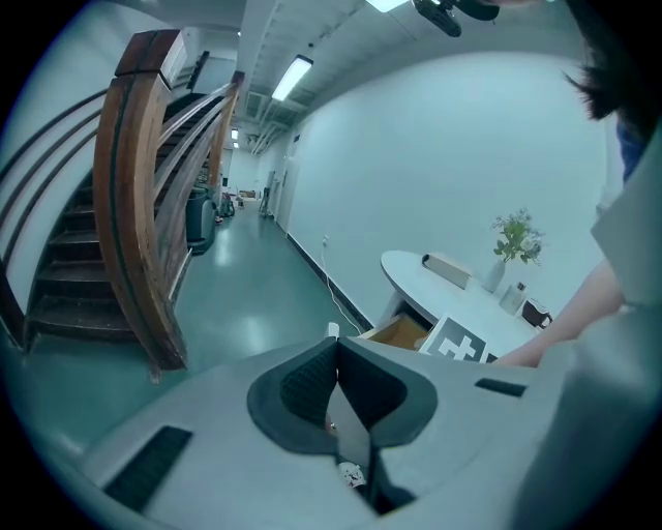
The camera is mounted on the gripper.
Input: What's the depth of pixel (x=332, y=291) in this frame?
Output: around 1.5 metres
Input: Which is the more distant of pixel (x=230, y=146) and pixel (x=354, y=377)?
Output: pixel (x=230, y=146)
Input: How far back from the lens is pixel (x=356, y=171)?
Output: around 1.2 metres
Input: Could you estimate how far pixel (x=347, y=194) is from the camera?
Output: around 1.3 metres
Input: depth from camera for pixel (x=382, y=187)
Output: around 1.0 metres
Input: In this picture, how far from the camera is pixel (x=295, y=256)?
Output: around 2.0 metres
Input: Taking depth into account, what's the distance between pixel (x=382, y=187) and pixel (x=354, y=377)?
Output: around 1.1 metres
